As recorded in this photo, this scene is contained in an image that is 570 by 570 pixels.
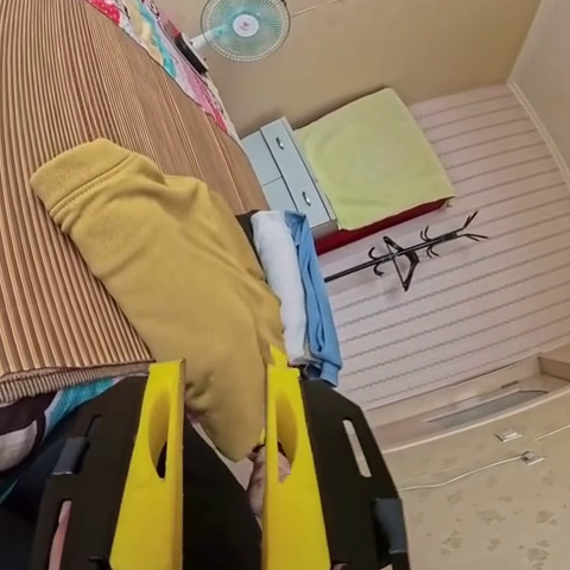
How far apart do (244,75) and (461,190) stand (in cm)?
194.9

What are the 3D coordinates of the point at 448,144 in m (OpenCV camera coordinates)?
(1.476, -1.320, 2.824)

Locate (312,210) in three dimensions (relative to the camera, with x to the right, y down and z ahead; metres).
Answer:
(0.206, -0.537, 2.451)

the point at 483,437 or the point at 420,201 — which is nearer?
the point at 483,437

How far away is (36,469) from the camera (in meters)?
0.17

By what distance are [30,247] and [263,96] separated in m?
2.48

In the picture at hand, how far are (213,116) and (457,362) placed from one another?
2.55m

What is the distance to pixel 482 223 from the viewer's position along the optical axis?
269.1 centimetres

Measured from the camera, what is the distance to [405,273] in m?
2.66

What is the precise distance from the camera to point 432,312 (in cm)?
269.7

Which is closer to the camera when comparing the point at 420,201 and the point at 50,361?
the point at 50,361

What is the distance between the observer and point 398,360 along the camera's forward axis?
272.5 centimetres

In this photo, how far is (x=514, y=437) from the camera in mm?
1336

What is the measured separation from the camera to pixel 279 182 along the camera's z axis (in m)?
2.51

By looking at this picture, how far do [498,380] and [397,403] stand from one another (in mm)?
911

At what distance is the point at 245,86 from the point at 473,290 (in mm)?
2310

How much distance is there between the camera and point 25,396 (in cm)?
17.9

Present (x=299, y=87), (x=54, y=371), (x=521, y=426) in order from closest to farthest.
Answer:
(x=54, y=371)
(x=521, y=426)
(x=299, y=87)

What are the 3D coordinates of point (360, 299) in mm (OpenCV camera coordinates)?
(631, 108, 2813)

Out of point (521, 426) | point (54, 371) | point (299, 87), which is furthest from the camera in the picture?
point (299, 87)

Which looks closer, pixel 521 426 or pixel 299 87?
pixel 521 426

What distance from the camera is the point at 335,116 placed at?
103.39 inches

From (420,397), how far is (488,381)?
0.61 m
